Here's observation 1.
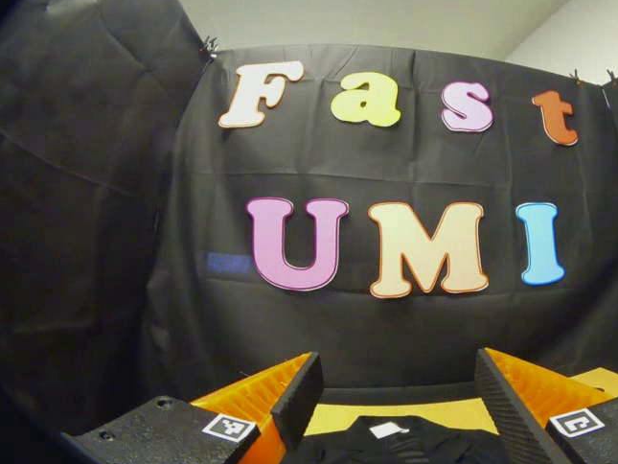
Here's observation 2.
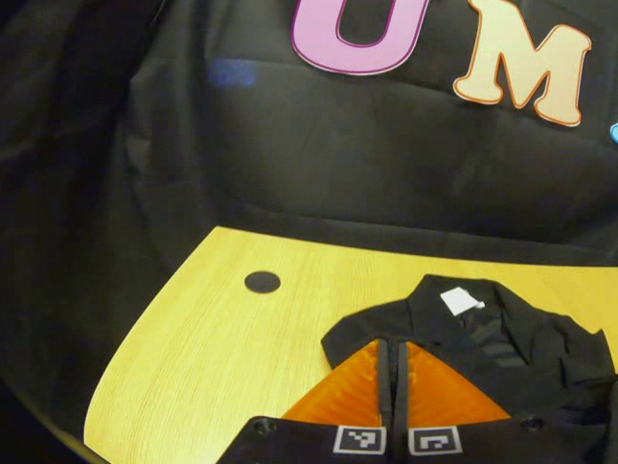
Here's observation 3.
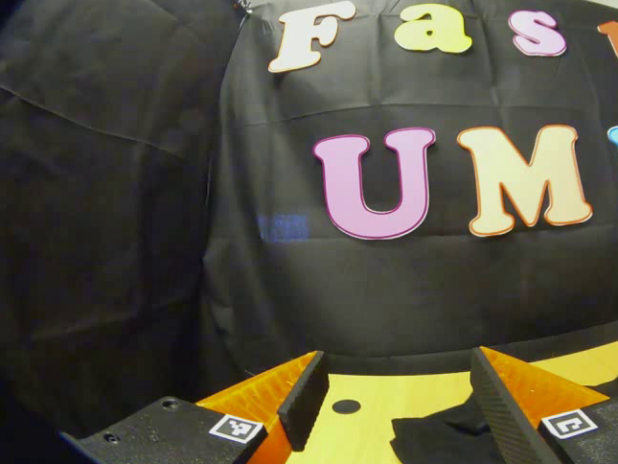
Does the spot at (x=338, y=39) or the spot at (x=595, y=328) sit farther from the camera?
The spot at (x=338, y=39), it's more distant.

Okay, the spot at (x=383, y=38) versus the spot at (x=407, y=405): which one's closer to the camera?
The spot at (x=407, y=405) is in front.

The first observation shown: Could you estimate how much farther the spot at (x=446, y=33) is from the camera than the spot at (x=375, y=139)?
About 89.3 centimetres further away.

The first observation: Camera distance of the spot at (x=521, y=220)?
Looks like 75.2 centimetres.

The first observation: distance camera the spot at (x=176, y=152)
I'd say 95.0 centimetres.

